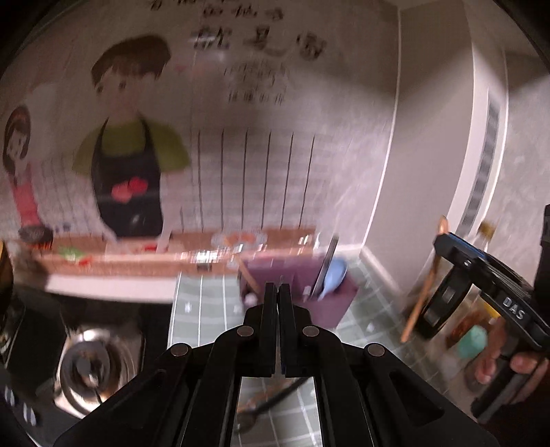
Depth-wise, which is further back, the spot at (283, 197) or the spot at (135, 96)?
spot at (283, 197)
Check whether the spot at (124, 358) lies at a greater depth than the spot at (340, 161). Yes or no?
no
Depth to the pale blue spoon at (333, 275), please. (in cm) Digits only.
36.0
How far away from the viewer does the spot at (173, 109) sit (cm)? Digits only.
27.4
Work out how far the spot at (106, 247) is from the camera's viewpoint. (in cm) Digits only.
36.7
please estimate depth for the spot at (139, 222)
(in cm) Digits only.
36.3
